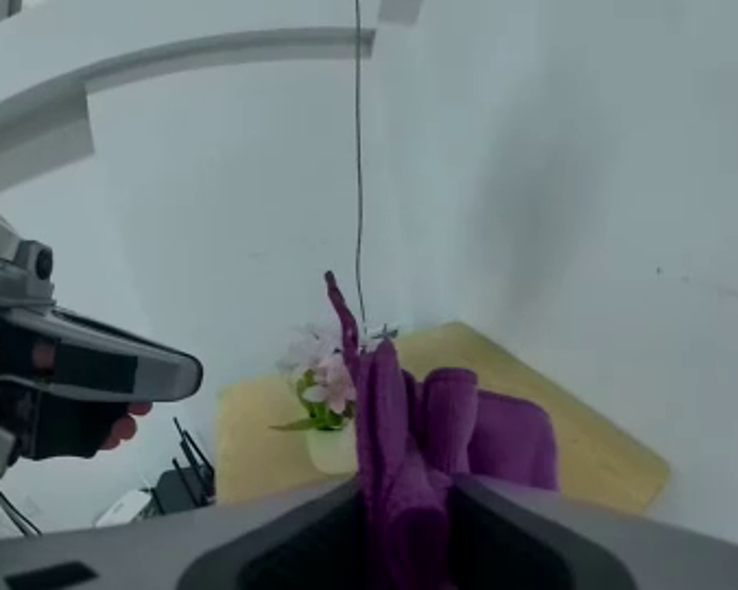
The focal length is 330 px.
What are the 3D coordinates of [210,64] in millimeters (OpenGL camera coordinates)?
(-359, 509, -627)

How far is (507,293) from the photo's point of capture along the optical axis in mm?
651

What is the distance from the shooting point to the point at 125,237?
0.680 m

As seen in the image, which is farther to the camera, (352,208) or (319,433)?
(352,208)

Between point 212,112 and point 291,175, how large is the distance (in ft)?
0.753

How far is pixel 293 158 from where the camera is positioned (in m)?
0.751

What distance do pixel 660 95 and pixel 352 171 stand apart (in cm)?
65.4

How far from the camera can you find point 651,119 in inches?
11.54

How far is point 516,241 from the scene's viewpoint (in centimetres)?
58.9

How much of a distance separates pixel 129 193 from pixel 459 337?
84.1cm

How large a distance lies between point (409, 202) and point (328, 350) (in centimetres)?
53.7

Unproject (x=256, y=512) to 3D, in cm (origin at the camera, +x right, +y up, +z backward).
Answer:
(-3.0, -5.6, -7.5)

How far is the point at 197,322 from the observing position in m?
0.782

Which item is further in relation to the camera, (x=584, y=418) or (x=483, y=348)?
(x=483, y=348)

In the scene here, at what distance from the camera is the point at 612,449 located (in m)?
0.399

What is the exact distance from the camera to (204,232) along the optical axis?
736 mm

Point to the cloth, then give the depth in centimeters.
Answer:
(405, 475), 9.1 centimeters

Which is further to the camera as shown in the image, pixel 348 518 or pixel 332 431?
pixel 332 431
